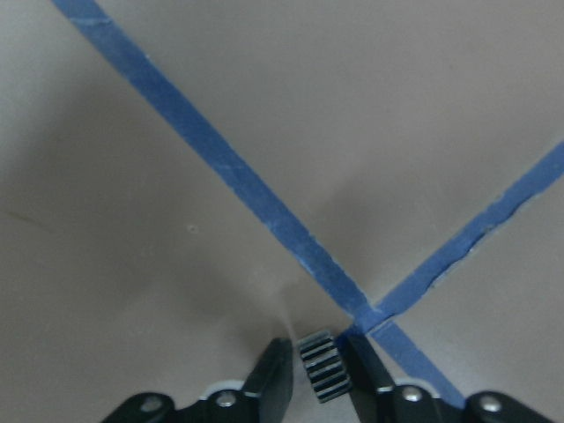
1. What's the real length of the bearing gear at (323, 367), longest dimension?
23 mm
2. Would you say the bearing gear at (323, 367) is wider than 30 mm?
nope
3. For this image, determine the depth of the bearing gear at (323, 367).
140 mm
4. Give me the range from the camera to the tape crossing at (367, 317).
151 mm
